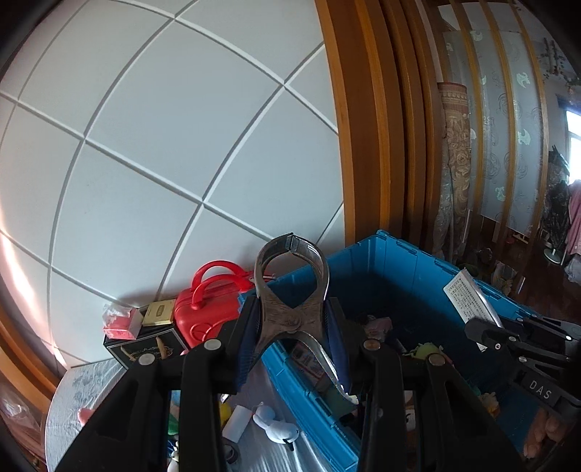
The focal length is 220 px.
camera to the gold padlock located at column 157, row 313 distance pls
Answer in cm. Around 56.3 centimetres
Depth of the red toy suitcase located at column 210, row 305 from the viewer (cm)? Around 52.3 centimetres
I want to know how far the blue crate located at column 392, row 254 is from the camera. Answer in cm. Around 54.7 centimetres
